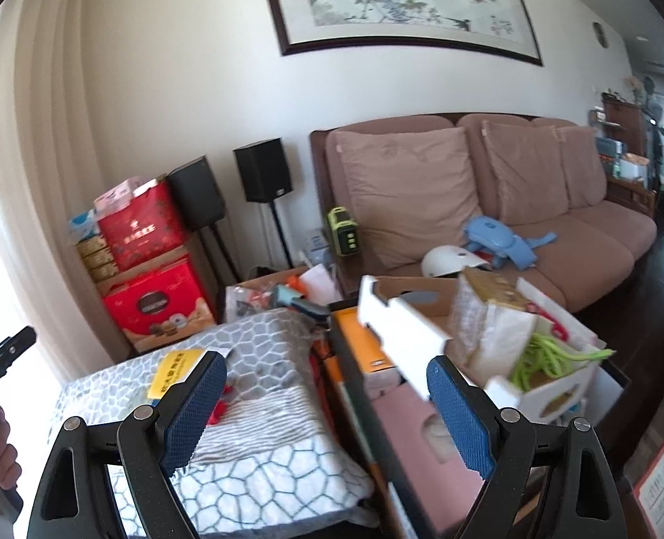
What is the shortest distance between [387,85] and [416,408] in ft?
4.209

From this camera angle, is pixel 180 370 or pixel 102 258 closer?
pixel 180 370

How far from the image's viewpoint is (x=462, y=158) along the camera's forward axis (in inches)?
38.42

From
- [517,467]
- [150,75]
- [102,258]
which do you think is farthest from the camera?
[150,75]

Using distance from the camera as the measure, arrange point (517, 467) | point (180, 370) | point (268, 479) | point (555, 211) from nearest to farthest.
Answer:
point (517, 467) → point (268, 479) → point (180, 370) → point (555, 211)

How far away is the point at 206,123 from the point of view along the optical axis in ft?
3.197

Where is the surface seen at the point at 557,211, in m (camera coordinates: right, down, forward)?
(1.110, -0.295, 1.043)

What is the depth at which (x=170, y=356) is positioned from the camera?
0.435 meters

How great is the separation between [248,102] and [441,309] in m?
1.080

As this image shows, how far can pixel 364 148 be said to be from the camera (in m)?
0.944

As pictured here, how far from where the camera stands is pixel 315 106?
3.471 ft

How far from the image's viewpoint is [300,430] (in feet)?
0.964

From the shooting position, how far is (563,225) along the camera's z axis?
0.949 meters

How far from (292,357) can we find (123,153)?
116.5 cm

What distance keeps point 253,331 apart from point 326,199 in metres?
0.797

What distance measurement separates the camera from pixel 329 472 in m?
0.238

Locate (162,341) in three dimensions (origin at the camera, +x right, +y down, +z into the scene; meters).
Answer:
(-0.559, 0.233, 0.789)

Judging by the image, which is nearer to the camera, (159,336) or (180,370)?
(180,370)

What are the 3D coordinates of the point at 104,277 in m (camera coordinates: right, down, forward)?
(-0.779, 0.021, 0.740)

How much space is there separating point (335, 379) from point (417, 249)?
0.622 meters

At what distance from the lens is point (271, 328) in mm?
488

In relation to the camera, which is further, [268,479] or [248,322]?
[248,322]

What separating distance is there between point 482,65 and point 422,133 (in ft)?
2.476
